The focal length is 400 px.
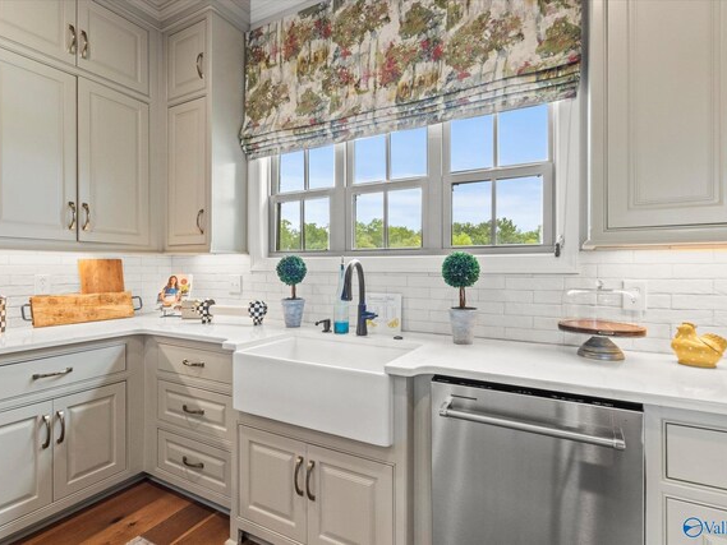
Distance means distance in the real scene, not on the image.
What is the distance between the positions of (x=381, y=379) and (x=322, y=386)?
9.6 inches

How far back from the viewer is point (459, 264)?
5.77 feet

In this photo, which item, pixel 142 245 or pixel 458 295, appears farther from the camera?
pixel 142 245

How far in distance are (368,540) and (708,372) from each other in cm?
132

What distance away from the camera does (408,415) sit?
1427 millimetres

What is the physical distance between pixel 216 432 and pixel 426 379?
3.95ft

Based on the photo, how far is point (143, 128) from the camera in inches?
101

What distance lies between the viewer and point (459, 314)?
1.77 m

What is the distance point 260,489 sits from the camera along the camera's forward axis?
67.5 inches

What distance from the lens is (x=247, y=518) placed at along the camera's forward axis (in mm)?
1749

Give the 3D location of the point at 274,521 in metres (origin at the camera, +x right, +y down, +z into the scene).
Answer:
(-0.38, 1.05, 1.67)

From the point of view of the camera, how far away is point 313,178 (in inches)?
101

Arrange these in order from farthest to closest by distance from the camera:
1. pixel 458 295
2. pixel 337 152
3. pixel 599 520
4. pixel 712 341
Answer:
pixel 337 152
pixel 458 295
pixel 712 341
pixel 599 520

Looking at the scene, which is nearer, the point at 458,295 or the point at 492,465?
the point at 492,465

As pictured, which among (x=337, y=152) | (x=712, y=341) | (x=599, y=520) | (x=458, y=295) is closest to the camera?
(x=599, y=520)

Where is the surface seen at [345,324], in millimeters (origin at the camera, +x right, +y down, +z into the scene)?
(-96, 277, 2098)

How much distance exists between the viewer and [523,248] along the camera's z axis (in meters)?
1.95

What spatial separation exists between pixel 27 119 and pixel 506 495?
9.09ft

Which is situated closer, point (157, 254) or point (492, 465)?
point (492, 465)

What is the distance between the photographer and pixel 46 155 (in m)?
2.10

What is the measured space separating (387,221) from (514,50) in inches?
40.1

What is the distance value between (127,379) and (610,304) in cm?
245

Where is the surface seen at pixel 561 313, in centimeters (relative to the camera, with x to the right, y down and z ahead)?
(88, 18, 179)
